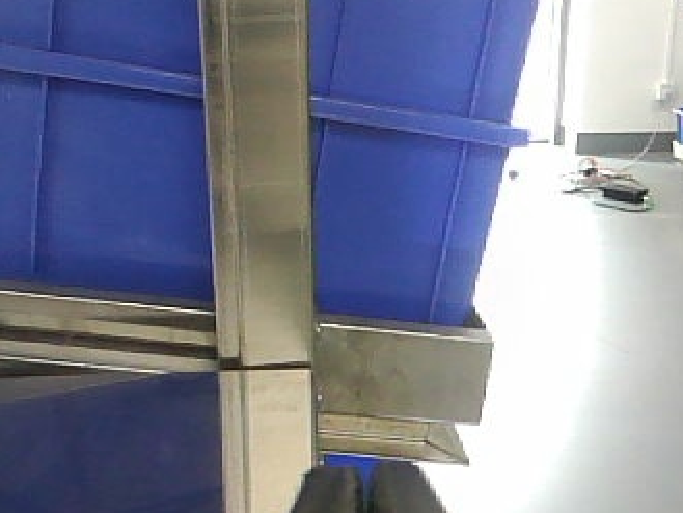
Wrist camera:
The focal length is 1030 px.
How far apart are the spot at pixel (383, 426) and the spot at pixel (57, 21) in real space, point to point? 36.3 cm.
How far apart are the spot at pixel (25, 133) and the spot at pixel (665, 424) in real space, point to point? 210.7 cm.
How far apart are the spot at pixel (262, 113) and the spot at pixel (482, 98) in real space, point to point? 18.3 cm.
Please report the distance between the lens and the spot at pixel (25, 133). 70.3 cm.
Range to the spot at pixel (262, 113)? 61.7 cm.
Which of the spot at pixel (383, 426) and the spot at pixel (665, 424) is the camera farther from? The spot at pixel (665, 424).
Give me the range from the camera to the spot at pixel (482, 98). 72.3 cm.
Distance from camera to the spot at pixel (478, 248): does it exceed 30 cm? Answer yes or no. Yes.
